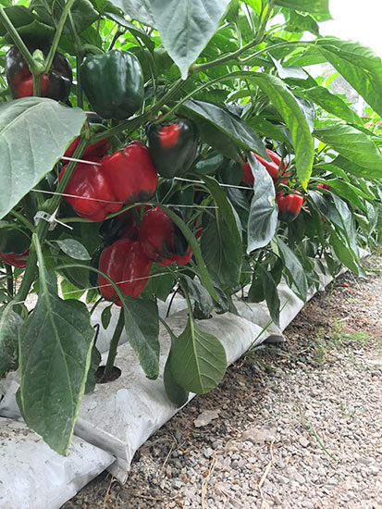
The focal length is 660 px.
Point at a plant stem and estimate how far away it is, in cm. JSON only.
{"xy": [44, 223], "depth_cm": 82.0}
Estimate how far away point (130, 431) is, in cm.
112.2
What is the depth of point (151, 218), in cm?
98.7
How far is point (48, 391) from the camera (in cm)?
74.6
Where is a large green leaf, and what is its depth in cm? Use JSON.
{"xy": [54, 363], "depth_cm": 76.0}
